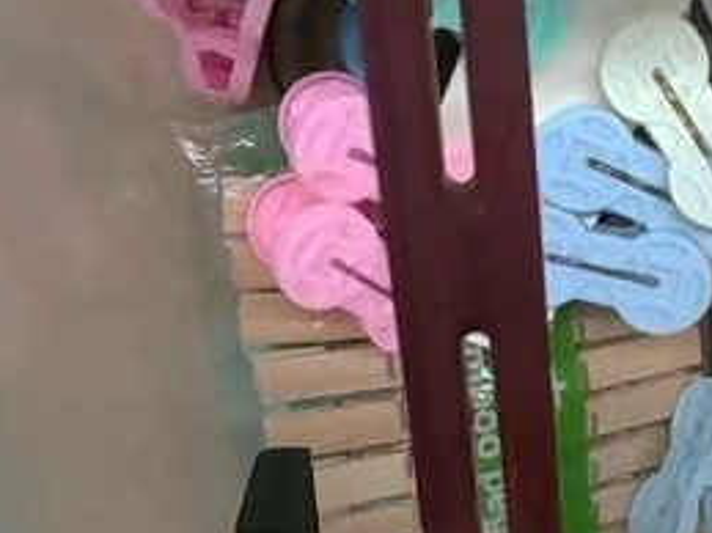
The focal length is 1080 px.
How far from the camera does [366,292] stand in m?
0.261

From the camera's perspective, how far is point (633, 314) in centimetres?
25.3

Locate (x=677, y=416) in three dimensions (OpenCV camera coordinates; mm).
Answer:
(89, 41, 288)

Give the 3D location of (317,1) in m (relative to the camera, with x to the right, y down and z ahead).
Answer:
(-0.009, -0.065, 0.276)

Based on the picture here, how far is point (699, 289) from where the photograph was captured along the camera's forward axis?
24.8cm

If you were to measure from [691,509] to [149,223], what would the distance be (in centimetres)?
17.2

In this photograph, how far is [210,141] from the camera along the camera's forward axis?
0.306 m

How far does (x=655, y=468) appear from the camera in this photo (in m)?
0.297

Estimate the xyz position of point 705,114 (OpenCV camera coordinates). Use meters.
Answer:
(0.080, -0.035, 0.245)

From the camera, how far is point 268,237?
264 mm

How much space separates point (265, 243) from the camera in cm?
26.6

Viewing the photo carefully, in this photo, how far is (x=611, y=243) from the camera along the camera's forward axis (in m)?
0.254

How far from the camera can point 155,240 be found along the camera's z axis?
0.319 metres
